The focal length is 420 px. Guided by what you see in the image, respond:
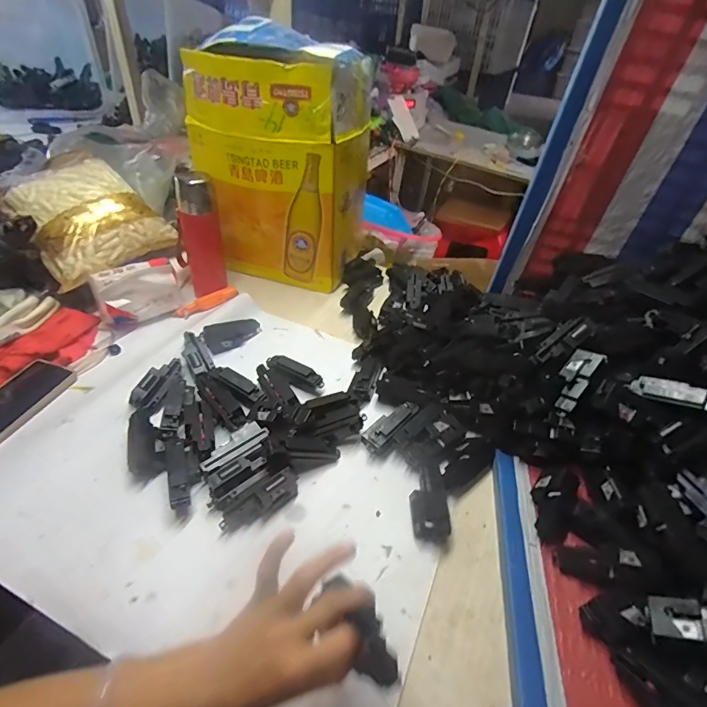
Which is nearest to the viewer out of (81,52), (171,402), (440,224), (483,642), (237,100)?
(483,642)

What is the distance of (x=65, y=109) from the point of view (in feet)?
5.395

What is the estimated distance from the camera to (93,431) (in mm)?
561

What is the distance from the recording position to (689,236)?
68.2cm

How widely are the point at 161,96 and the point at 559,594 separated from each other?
135.1 centimetres

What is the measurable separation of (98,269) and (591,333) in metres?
0.807

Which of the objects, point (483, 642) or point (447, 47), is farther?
point (447, 47)

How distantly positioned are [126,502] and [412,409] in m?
0.389

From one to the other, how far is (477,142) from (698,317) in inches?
60.17

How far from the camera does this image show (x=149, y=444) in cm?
55.3

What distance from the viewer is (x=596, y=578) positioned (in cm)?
44.6

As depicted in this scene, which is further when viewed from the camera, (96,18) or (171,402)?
(96,18)

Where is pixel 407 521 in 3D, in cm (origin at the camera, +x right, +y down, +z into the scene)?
(6.7, 20.8, 51.4)

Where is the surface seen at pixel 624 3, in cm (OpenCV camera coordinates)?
(34.4, -44.5, 53.0)

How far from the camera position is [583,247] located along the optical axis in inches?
28.91

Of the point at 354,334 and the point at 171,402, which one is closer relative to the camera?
the point at 171,402

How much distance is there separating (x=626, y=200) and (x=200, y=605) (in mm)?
817

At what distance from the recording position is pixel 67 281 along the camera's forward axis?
2.281ft

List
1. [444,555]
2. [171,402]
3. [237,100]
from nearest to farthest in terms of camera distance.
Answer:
[444,555] < [171,402] < [237,100]

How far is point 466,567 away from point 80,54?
284.9cm

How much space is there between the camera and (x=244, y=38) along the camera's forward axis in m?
0.682

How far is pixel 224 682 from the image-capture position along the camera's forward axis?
0.945 feet

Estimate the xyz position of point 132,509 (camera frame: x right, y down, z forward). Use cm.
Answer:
(-26.7, 18.8, 50.5)
